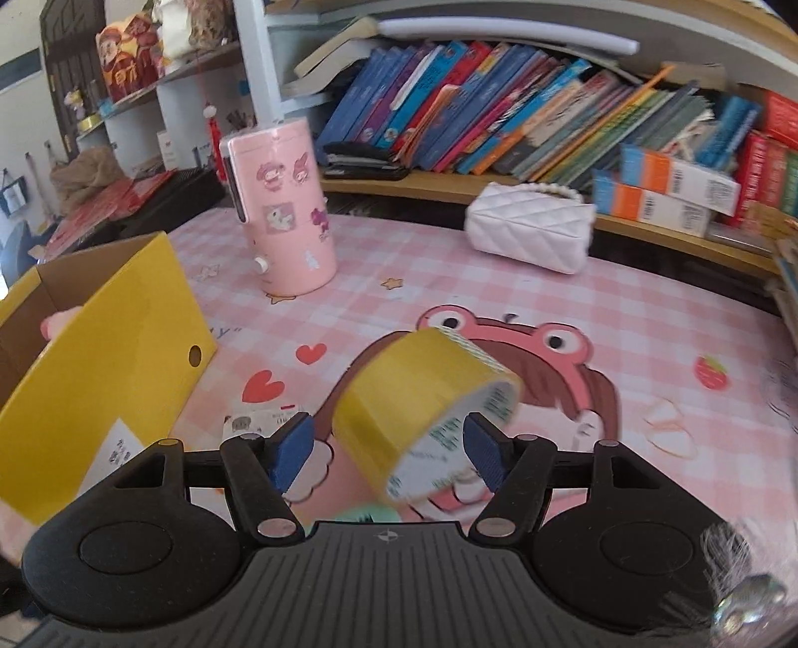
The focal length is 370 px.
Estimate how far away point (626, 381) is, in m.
0.23
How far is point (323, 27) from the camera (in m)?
0.47
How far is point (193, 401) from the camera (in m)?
0.26
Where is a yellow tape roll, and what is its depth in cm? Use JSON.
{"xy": [424, 404], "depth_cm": 14.6}
